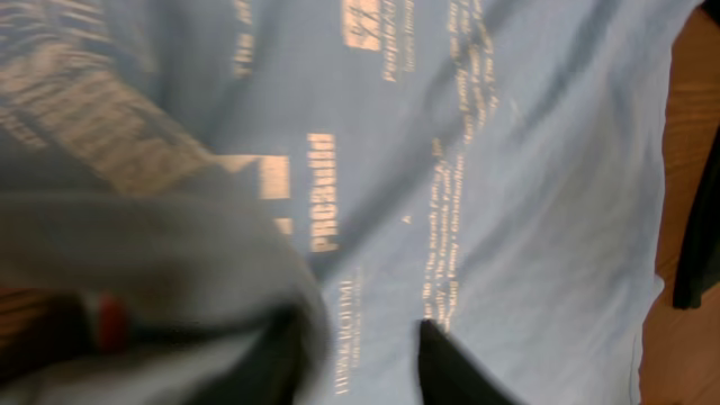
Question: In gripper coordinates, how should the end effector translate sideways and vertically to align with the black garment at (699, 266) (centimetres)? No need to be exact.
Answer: 35 cm right and 15 cm down

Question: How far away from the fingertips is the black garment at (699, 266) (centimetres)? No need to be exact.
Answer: 45 cm

